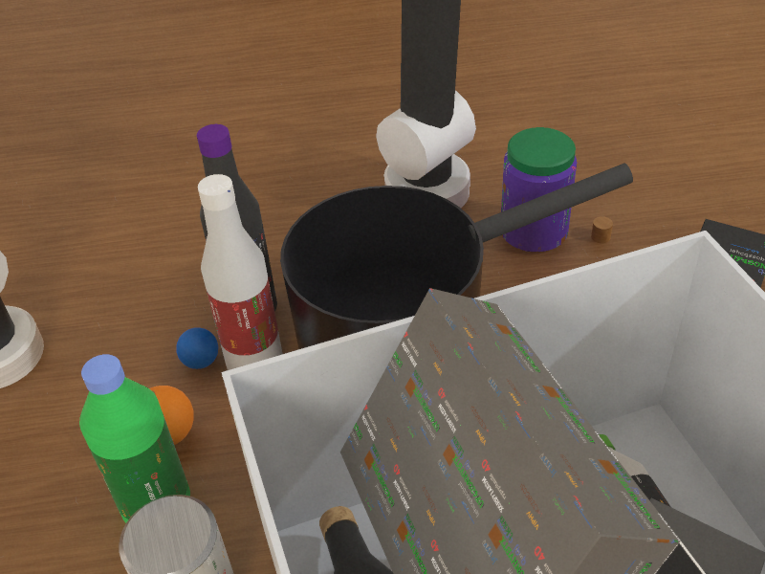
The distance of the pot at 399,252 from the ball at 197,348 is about 10 in.
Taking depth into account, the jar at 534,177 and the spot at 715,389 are 12 in apart.
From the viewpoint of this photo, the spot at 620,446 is 33 in away.
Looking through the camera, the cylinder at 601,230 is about 41 in away.
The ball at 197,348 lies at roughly 36 in from the camera.
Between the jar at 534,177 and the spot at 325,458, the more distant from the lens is the jar at 534,177.
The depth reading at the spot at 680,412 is 33 in.
